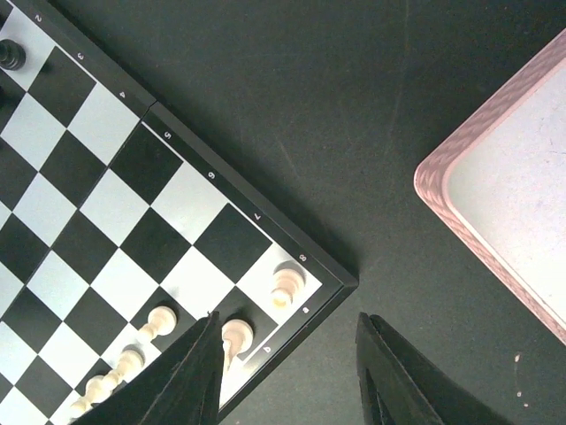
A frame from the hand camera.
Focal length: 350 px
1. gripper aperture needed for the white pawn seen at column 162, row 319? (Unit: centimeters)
Roughly 1.3 cm.
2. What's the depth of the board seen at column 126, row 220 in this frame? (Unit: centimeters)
Roughly 18.9 cm.
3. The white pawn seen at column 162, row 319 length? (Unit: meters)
Roughly 0.021 m.
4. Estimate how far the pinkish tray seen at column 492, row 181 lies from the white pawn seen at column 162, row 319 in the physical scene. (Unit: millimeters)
Roughly 183 mm.
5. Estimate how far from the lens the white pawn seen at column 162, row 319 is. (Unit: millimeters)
Roughly 188 mm.
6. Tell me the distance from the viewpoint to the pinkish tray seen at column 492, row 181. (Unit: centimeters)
Roughly 16.6 cm.
